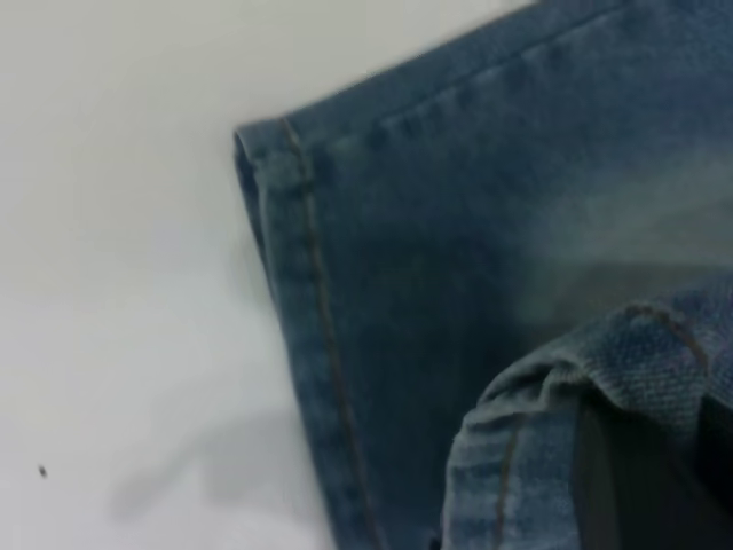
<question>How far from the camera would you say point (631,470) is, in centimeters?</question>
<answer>About 9.9cm from the camera.</answer>
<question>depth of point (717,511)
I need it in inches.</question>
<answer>3.5in from the camera.</answer>
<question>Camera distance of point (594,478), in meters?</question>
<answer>Depth: 0.110m.</answer>
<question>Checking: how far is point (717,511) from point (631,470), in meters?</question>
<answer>The distance is about 0.012m.</answer>
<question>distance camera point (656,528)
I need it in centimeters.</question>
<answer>That's 8.5cm.</answer>
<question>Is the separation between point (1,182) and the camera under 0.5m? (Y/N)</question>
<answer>Y</answer>
